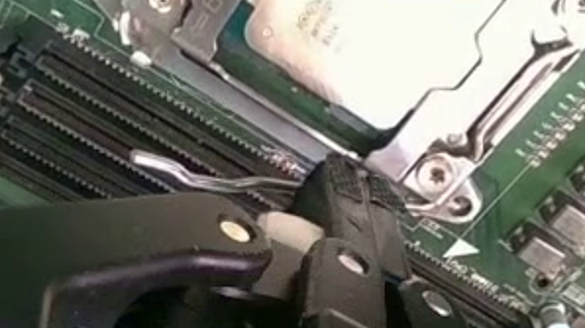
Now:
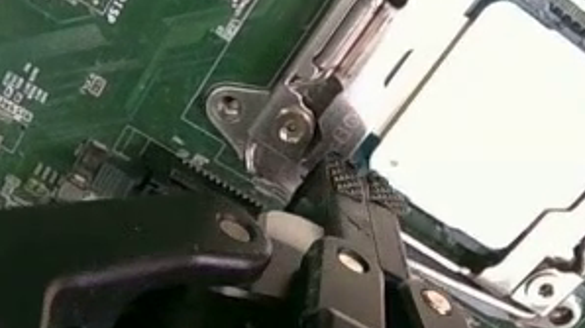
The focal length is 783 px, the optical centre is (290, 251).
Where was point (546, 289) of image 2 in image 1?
[438, 175]
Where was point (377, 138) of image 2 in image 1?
[251, 5]
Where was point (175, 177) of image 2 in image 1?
[51, 49]
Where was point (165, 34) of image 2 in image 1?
out of view
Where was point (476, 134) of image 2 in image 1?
[349, 2]
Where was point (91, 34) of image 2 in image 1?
out of view
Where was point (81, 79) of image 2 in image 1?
out of view
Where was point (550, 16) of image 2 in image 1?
out of view
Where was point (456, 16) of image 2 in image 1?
out of view
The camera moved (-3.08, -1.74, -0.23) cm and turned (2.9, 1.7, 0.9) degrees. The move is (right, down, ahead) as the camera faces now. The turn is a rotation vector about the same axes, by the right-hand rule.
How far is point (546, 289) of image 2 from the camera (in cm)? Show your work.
In image 1: (438, 175)
Lens distortion: small
Corrected for the turn = (438, 175) rotated by (-2.9, -1.7, -0.9) degrees = (413, 213)
Parallax in x = 413 - 546 = -133 px
Pixels from centre = 413 - 290 = 123 px
Depth = (focal length * move right - pixels from centre * move ahead) / parallax = (783 * (-3.08) - 123 * (-0.23)) / (-133) = (-2411.64 - (-28.29)) / (-133) = -2383.35 / (-133) = 17.9 cm
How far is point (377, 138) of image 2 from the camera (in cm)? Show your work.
In image 1: (251, 5)
Lens distortion: small
Corrected for the turn = (251, 5) rotated by (-2.9, -1.7, -0.9) degrees = (225, 48)
Parallax in x = 225 - 377 = -152 px
Pixels from centre = 225 - 290 = -65 px
Depth = (focal length * move right - pixels from centre * move ahead) / parallax = (783 * (-3.08) - (-65) * (-0.23)) / (-152) = (-2411.64 - 14.95) / (-152) = -2426.59 / (-152) = 16.0 cm
